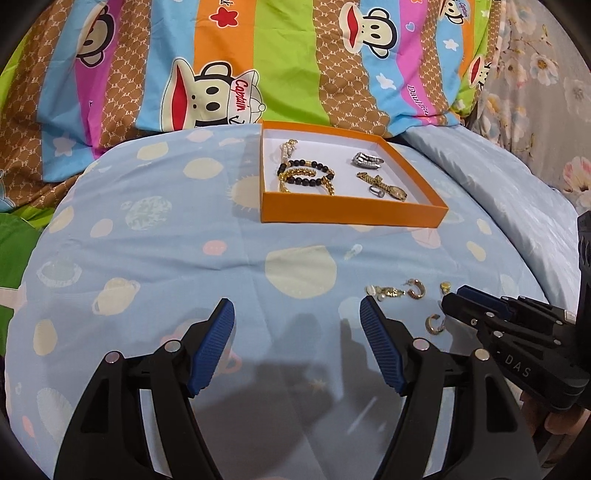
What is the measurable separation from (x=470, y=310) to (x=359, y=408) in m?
0.106

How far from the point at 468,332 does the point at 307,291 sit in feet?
0.488

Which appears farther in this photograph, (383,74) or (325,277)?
(383,74)

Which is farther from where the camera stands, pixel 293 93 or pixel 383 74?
pixel 383 74

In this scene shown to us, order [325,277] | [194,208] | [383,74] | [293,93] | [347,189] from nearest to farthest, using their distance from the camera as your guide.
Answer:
[325,277]
[194,208]
[347,189]
[293,93]
[383,74]

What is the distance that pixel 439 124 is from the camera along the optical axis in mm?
558

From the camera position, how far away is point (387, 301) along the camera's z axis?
0.160 metres

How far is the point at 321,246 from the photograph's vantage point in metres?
0.190

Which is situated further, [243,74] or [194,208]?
[243,74]

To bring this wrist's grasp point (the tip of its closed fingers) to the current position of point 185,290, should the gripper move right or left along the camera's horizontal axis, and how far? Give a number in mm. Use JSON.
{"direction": "left", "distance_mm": 77}

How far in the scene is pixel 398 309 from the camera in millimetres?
155

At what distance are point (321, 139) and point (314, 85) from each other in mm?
187

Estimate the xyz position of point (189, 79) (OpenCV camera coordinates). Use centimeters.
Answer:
(-20.0, -30.5, 31.8)

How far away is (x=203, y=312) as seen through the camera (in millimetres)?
136

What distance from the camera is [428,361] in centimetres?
6.3

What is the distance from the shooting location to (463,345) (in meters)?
0.134

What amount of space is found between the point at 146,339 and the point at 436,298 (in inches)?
8.83

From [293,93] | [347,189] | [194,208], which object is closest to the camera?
[194,208]

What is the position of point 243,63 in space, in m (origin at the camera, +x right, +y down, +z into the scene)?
(-0.108, -0.367, 0.360)

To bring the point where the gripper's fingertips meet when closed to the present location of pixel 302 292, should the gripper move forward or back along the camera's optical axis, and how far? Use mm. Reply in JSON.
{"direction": "forward", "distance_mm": 27}

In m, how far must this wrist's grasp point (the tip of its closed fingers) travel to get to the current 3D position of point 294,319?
0.021

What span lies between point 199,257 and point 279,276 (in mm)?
64

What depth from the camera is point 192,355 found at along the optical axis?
6.9cm

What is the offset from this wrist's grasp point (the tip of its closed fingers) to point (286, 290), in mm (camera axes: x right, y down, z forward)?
(-6, 1, 27)

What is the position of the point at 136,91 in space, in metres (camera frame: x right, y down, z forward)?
(-0.343, -0.320, 0.322)

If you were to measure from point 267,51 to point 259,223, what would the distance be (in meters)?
0.426

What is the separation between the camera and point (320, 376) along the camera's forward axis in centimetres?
11.8
